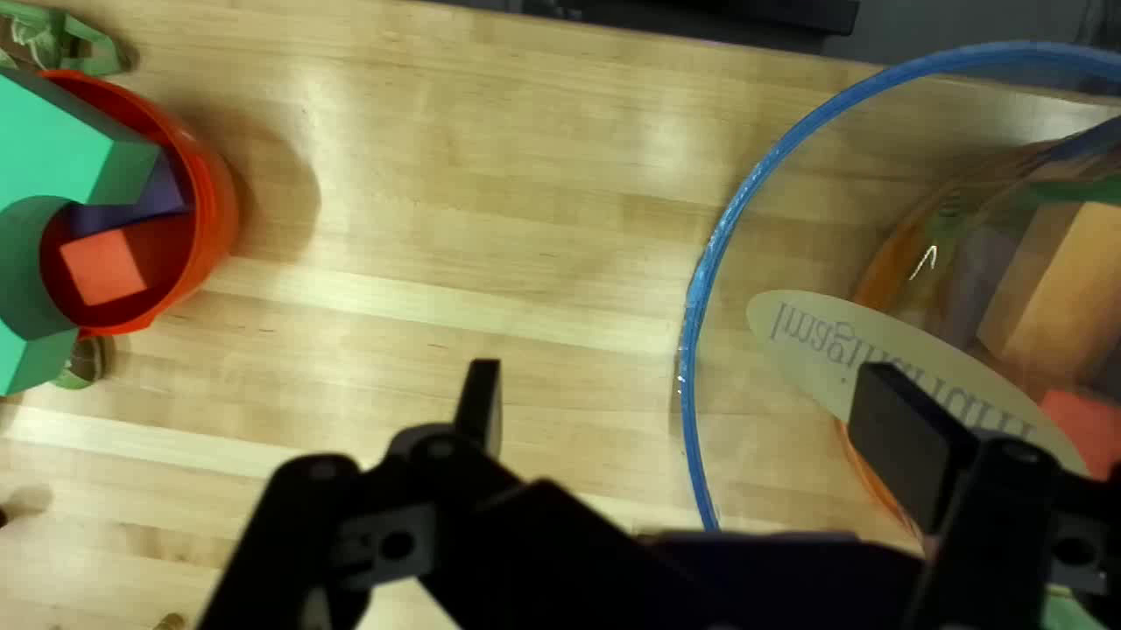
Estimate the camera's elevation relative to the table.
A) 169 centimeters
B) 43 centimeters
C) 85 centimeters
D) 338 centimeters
B
